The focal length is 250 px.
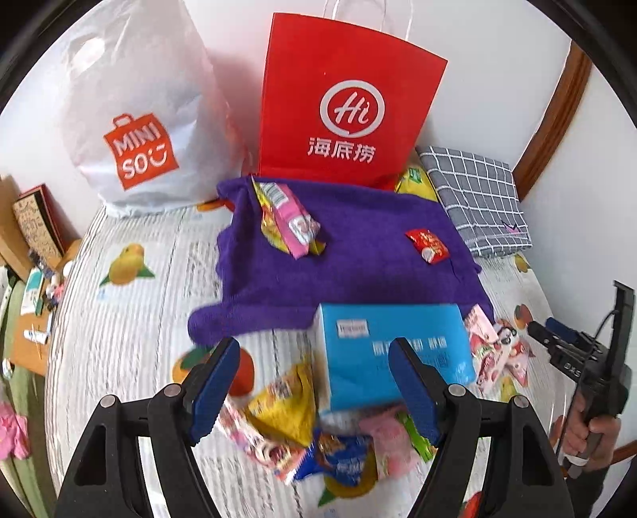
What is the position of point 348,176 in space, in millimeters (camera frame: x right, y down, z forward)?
(52, -152, 347)

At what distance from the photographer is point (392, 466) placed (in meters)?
0.165

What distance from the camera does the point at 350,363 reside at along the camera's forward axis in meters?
0.178

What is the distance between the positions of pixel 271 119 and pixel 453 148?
42.2 centimetres

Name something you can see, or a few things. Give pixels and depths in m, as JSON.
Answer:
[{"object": "purple towel", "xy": [358, 271], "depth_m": 0.303}, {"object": "blue box", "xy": [362, 368], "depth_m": 0.177}, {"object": "red bag", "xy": [346, 104], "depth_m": 0.247}, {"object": "pink packet", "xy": [293, 225], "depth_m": 0.240}, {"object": "white bag", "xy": [135, 116], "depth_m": 0.168}]

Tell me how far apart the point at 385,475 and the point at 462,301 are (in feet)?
0.802

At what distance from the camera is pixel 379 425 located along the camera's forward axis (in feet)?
0.621

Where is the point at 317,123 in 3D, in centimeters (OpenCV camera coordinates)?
(0.4, -19.6, 26.9)

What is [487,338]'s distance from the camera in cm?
24.8

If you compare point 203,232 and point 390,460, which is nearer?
point 390,460

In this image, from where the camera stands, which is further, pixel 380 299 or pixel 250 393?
pixel 380 299

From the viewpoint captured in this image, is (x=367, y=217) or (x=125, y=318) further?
(x=367, y=217)

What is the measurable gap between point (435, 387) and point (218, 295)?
0.231 metres

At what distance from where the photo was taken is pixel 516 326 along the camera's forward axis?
30.5 cm

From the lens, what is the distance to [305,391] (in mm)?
163

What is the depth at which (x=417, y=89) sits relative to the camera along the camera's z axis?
8.98 inches

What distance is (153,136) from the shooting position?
20.4 centimetres

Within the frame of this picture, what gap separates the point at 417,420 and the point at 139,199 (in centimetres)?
37.6
